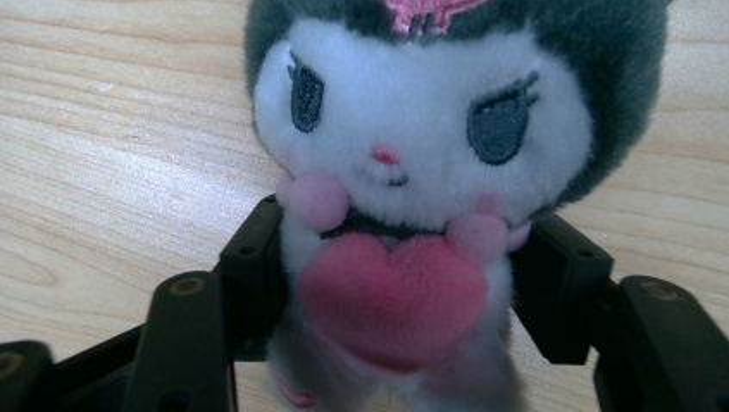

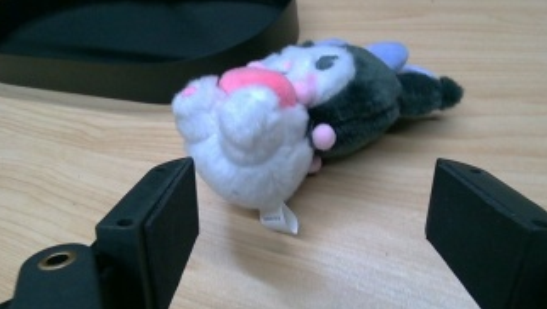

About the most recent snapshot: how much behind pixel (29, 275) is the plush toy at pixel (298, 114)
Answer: 0.080 metres
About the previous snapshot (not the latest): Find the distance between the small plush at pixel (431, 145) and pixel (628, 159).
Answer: 0.069 metres
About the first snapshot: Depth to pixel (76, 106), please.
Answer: 0.104 metres
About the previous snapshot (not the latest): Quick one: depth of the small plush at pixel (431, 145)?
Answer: 0.066 metres
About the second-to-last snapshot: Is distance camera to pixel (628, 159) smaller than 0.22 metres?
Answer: yes
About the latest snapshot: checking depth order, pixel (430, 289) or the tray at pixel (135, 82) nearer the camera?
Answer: pixel (430, 289)
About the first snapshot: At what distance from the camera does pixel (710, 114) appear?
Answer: 0.097 metres
